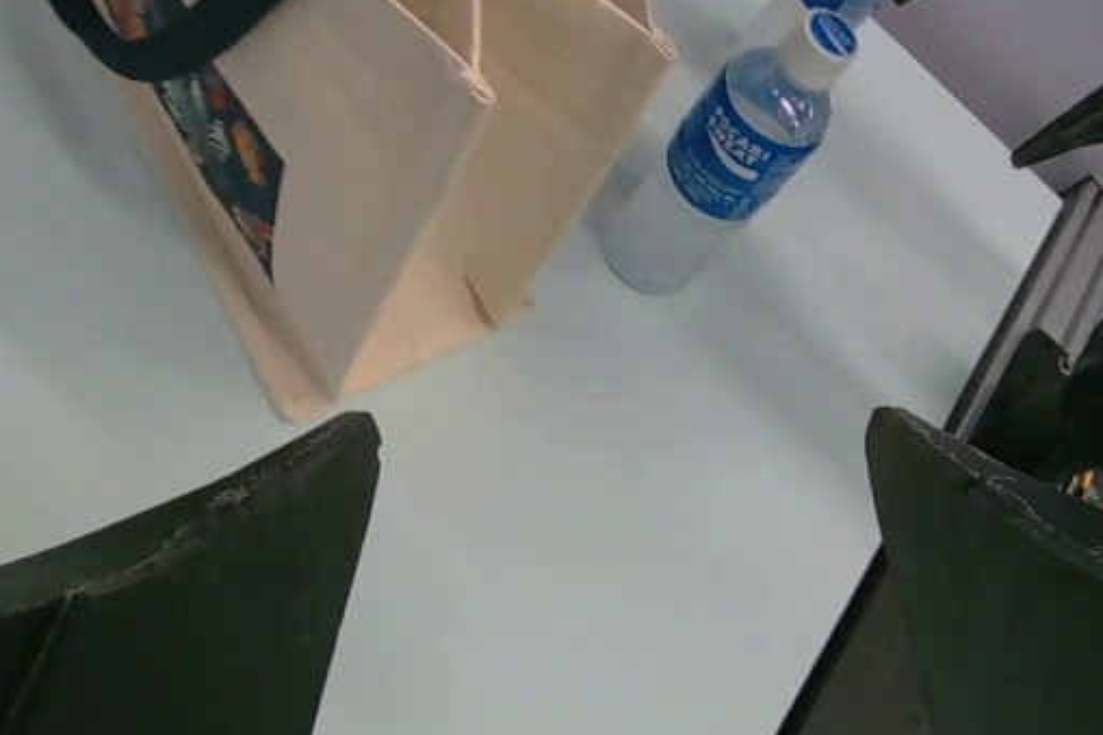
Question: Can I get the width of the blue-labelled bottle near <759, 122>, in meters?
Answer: In reality, the blue-labelled bottle near <759, 122> is 0.060 meters wide.

